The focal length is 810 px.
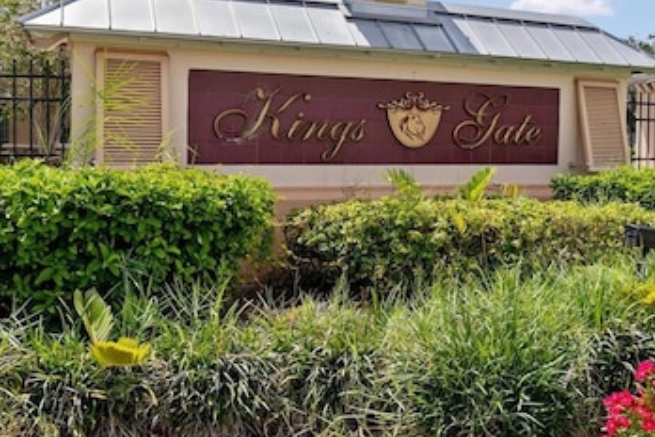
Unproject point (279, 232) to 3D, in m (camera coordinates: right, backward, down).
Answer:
(-0.49, -8.76, 0.14)

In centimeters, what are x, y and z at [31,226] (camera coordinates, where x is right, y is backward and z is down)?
(-221, -645, 5)

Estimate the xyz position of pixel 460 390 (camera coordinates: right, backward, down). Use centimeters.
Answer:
(80, -484, 102)

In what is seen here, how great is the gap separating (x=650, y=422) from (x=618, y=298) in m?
1.68

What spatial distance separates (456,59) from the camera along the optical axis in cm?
988

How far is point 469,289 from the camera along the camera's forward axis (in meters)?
6.56

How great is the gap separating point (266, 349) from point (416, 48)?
5.29 m

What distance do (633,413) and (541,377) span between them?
2.52 feet

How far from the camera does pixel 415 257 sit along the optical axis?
25.1ft

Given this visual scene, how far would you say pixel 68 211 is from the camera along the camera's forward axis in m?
6.56

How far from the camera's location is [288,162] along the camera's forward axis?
9.41 meters

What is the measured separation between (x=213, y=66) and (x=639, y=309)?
5.51 meters

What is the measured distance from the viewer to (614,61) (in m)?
10.6

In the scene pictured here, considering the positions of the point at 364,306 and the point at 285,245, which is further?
the point at 285,245

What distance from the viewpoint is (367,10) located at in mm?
10130

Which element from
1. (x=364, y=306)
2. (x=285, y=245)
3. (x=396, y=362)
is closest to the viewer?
(x=396, y=362)

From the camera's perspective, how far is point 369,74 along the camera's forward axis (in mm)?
9658

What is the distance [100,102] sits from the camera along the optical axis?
8672 mm

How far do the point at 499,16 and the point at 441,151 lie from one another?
7.48 feet

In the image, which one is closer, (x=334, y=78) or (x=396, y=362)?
(x=396, y=362)

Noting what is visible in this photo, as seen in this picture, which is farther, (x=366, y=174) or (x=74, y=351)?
(x=366, y=174)

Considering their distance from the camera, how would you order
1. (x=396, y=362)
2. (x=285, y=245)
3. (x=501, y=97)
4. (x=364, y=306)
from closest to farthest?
(x=396, y=362) < (x=364, y=306) < (x=285, y=245) < (x=501, y=97)

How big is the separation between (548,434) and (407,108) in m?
5.69
